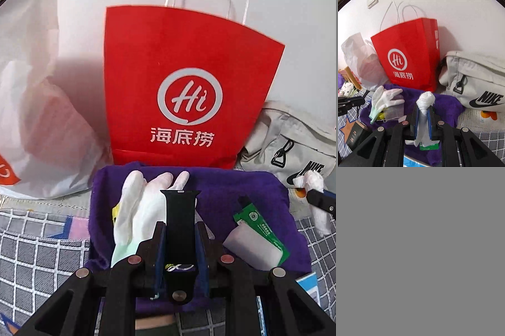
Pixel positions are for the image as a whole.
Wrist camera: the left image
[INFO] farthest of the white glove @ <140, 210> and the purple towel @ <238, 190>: The purple towel
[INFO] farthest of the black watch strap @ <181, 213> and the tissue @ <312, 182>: The tissue
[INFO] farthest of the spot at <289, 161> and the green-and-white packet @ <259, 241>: The spot at <289, 161>
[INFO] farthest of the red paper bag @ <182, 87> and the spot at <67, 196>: The spot at <67, 196>
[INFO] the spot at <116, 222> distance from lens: 17.8 centimetres
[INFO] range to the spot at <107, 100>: 20.9 centimetres
